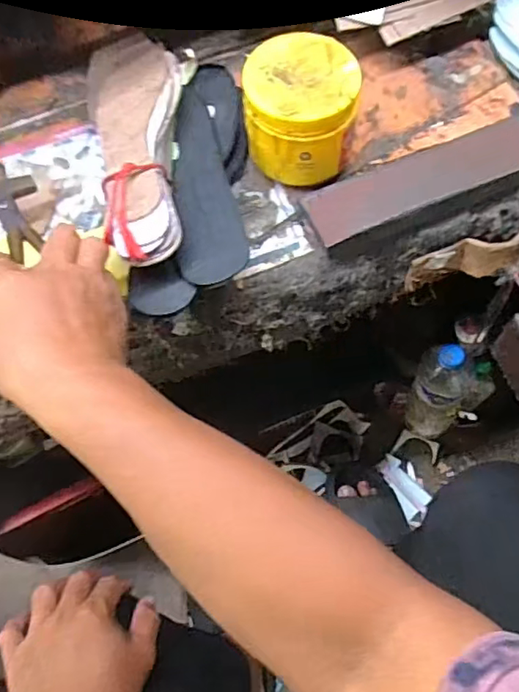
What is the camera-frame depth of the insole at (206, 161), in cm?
51.1
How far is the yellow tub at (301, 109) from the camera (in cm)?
49.7
